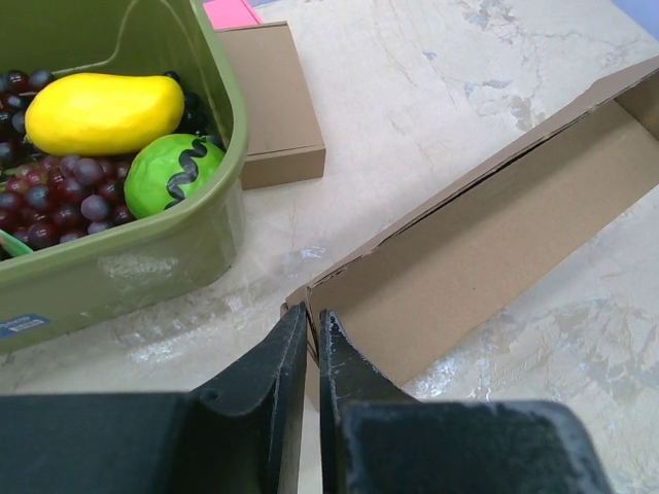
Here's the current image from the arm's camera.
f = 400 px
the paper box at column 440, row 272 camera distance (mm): 208
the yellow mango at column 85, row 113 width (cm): 6.3
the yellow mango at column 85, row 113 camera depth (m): 0.304
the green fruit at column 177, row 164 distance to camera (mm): 268
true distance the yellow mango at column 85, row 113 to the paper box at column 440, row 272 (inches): 11.3
